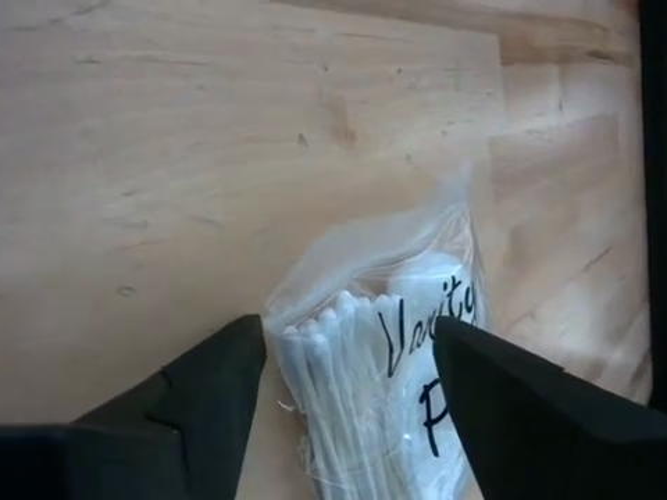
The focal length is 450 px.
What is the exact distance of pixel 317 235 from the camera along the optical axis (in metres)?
0.12

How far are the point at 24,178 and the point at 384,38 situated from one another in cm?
11.0

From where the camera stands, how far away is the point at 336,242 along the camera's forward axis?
0.405 feet

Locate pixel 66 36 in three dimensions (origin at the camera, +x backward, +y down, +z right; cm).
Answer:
(-7.6, -3.8, -4.7)

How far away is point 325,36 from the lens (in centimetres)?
12.2

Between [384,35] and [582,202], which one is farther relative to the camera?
[582,202]

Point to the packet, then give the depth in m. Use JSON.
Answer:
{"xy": [380, 375], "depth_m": 0.126}

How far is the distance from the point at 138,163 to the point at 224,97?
26 mm

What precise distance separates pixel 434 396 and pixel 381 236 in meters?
0.05

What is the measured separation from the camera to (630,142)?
36.5 cm

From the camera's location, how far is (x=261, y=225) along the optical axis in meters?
0.11

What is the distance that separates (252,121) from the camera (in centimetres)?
10.5

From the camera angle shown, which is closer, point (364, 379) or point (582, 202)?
point (364, 379)

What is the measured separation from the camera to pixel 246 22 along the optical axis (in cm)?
10.4

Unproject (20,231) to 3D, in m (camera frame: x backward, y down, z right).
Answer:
(-0.071, -0.003, -0.052)

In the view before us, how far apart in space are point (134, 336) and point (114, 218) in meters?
0.02

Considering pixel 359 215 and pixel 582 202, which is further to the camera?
pixel 582 202

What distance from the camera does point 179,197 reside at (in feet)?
0.30
